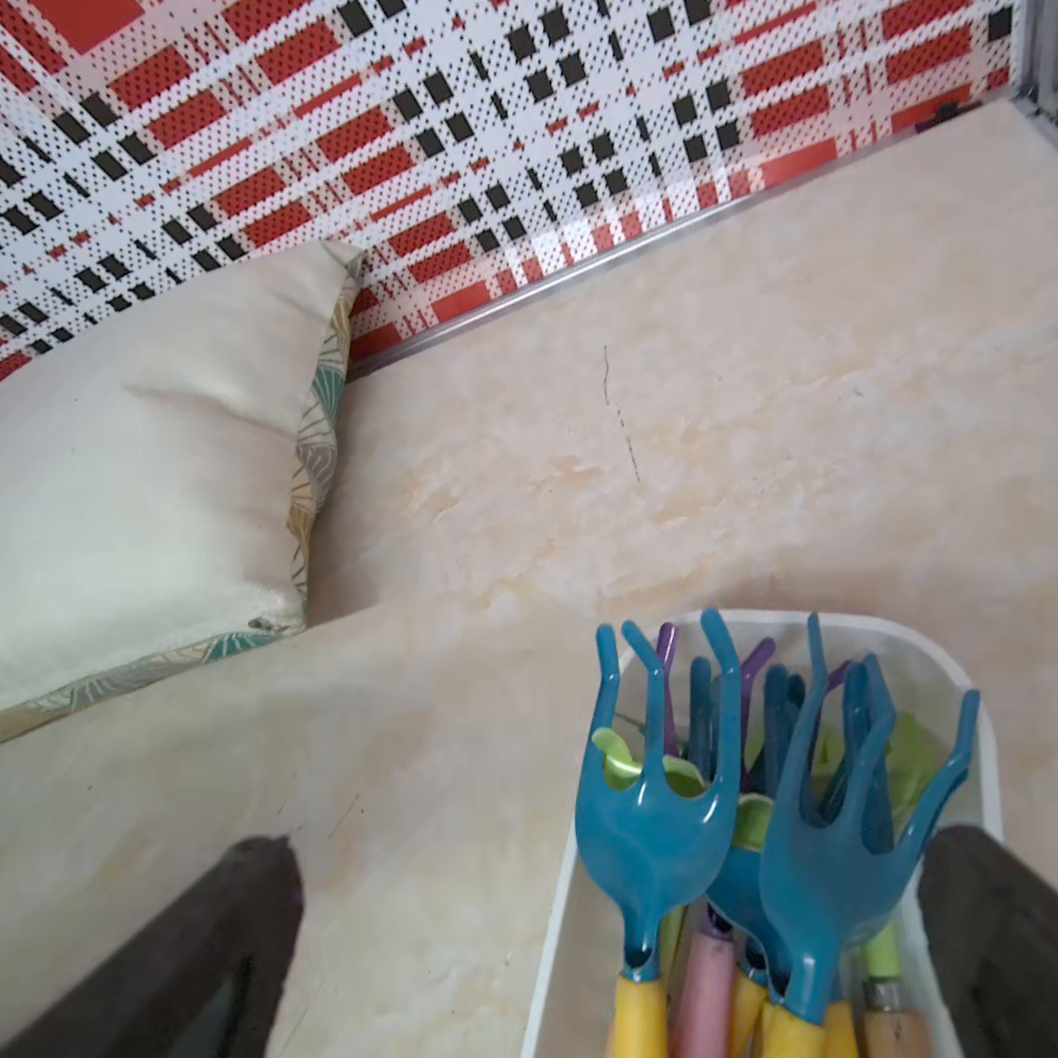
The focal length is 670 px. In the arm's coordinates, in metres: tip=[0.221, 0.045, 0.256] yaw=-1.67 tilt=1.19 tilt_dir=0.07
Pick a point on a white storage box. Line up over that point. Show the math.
White storage box: at (566, 1036)
Where the gripper would land: (808, 1011)
Error right in the picture ≈ -0.101 m
Error up in the picture ≈ -0.004 m
Picture right, in the arm's axes = (cos(yaw), sin(yaw)) = (cos(-1.67), sin(-1.67)) = (-0.099, -0.995)
Picture up, in the arm's axes = (-sin(yaw), cos(yaw)) = (0.995, -0.099)
Move = error right × picture right + error up × picture up = -0.101 × (-0.099, -0.995) + (-0.004) × (0.995, -0.099) = (0.006, 0.101) m
Goal = tip + move = (0.221, 0.045) + (0.006, 0.101) = (0.227, 0.146) m
Length of the move = √(0.006² + 0.101²) = 0.101 m
Already lined up (within 0.02 m)? 0.101 ≥ 0.02, so no
